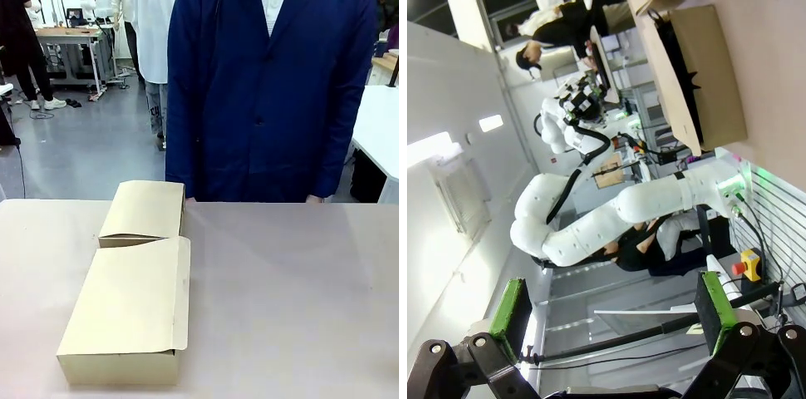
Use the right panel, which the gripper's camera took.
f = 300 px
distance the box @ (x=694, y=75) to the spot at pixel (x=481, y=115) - 4.16 metres.
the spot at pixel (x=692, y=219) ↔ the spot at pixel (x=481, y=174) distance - 2.48 metres.
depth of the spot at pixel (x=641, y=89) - 2.44 metres.
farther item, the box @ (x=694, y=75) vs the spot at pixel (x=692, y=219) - The spot at pixel (x=692, y=219).
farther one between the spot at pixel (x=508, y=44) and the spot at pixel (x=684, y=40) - The spot at pixel (x=508, y=44).
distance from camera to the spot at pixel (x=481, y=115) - 3.99 metres.
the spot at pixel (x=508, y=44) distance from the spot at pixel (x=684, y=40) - 5.80 metres.
